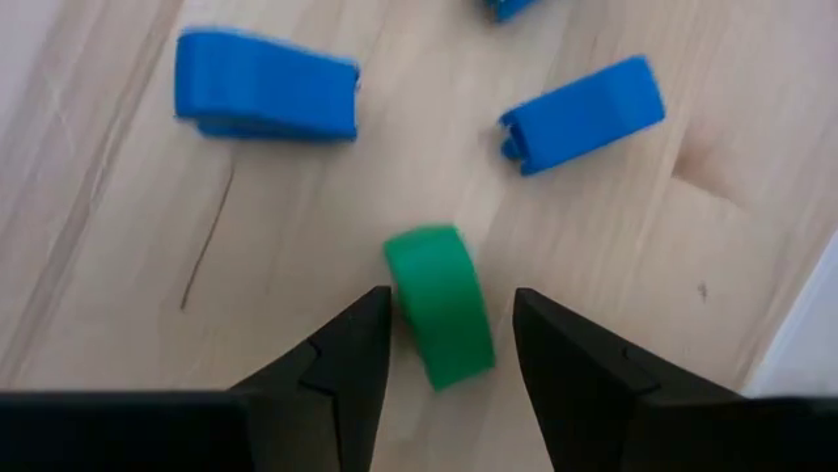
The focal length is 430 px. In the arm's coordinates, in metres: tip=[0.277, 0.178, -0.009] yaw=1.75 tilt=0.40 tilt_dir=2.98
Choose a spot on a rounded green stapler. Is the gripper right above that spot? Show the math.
Rounded green stapler: pixel (440, 304)
Going straight down, the gripper lands at: (459, 308)
Gap right in the image: about -0.008 m
Gap up in the image: about 0.003 m
Image right, in the arm's axes = (cos(yaw), sin(yaw)) = (cos(1.75), sin(1.75)) = (-0.178, 0.984)
Image up, in the arm's axes = (-sin(yaw), cos(yaw)) = (-0.984, -0.178)
Move = gap right * image right + gap up * image up = -0.008 * (-0.178, 0.984) + 0.003 * (-0.984, -0.178) = (-0.002, -0.008) m
Target = tip + move = (0.277, 0.178) + (-0.002, -0.008) = (0.275, 0.170) m
Distance to move = sqrt((-0.002)^2 + (-0.008)^2) = 0.008 m
Lined up (within 0.02 m)? 0.008 < 0.02, so yes
